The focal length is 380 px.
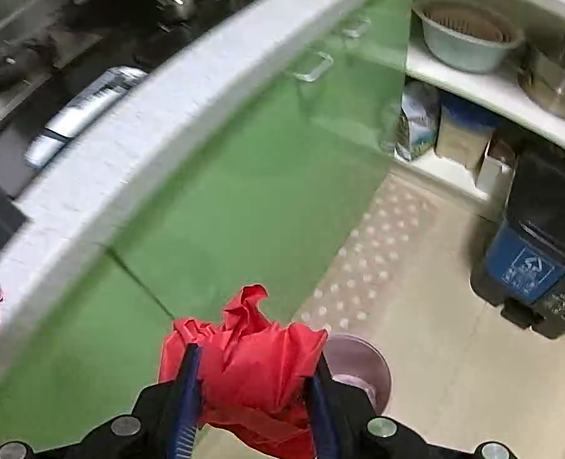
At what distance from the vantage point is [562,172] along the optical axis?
762 mm

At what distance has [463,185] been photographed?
111.2 cm

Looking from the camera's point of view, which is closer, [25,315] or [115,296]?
[25,315]

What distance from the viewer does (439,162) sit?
116.1cm

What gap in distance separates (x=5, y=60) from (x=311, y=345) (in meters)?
0.569

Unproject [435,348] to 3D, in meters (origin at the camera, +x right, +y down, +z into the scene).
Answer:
(0.416, 0.310, 0.936)

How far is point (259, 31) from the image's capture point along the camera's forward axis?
397 millimetres

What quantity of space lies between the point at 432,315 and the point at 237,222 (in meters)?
0.724

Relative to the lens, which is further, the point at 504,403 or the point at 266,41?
the point at 504,403

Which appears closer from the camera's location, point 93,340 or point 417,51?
point 93,340

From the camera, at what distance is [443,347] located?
3.064 feet

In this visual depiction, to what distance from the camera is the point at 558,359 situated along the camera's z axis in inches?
33.73

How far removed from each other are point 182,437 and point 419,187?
1266 millimetres

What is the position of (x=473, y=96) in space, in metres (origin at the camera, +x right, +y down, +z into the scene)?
(0.495, -0.347, 0.857)

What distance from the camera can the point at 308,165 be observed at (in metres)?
0.625

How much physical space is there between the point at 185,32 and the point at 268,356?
0.431 m

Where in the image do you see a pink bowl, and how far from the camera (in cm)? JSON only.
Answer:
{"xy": [360, 366], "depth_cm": 75.9}

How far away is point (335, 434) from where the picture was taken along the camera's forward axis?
7.5 centimetres

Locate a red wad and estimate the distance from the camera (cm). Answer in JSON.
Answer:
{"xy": [251, 367], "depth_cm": 9.8}
